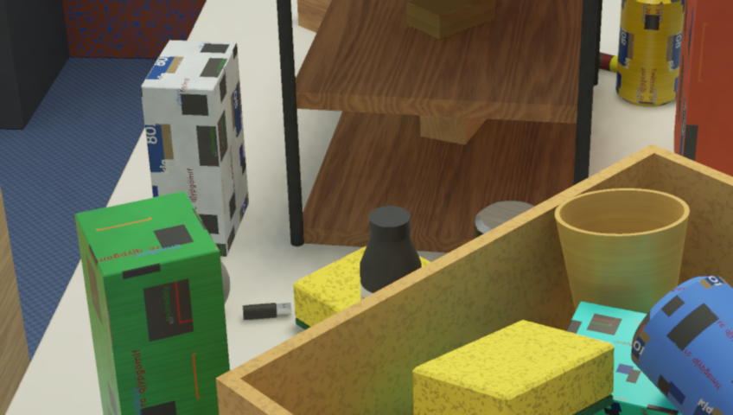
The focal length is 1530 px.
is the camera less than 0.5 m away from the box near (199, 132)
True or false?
false

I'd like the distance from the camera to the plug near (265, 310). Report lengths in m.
Close to 1.22 m.

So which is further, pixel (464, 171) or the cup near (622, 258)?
It would be pixel (464, 171).

